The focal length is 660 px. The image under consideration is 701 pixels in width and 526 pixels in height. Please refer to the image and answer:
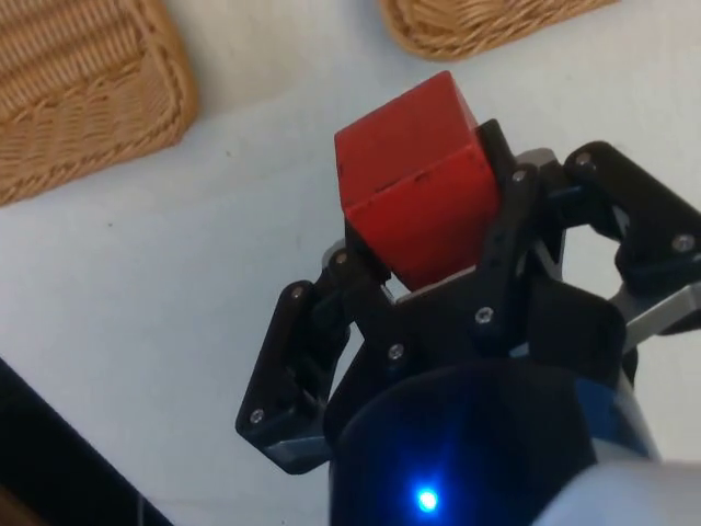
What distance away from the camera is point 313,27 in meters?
0.397

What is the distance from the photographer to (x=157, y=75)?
1.220ft

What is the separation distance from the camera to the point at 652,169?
17.48 inches

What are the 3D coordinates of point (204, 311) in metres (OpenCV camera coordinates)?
(-0.122, 0.030, 0.547)

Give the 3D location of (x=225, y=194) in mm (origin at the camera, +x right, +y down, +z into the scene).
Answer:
(-91, -57, 474)

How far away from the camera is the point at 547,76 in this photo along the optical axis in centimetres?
40.8

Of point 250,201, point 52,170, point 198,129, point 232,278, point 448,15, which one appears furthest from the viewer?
point 232,278

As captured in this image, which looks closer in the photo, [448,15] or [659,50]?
[448,15]

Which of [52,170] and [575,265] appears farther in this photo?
[575,265]

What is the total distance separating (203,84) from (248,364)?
0.837ft

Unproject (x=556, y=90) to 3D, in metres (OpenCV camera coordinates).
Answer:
(0.126, -0.114, 0.413)

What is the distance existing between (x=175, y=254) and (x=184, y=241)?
15 millimetres

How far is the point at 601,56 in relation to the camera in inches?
15.71

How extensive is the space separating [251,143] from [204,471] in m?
0.388

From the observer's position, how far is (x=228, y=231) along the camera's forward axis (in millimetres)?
495

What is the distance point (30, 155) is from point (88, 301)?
168 millimetres

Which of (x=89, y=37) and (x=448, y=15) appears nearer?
(x=448, y=15)

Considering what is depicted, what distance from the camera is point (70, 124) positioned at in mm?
409

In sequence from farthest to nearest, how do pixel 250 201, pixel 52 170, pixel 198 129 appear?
pixel 250 201, pixel 198 129, pixel 52 170

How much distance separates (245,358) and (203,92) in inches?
9.59

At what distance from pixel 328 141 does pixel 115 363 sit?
0.295 meters

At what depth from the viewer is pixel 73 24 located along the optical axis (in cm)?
39.1

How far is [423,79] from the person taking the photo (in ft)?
1.350
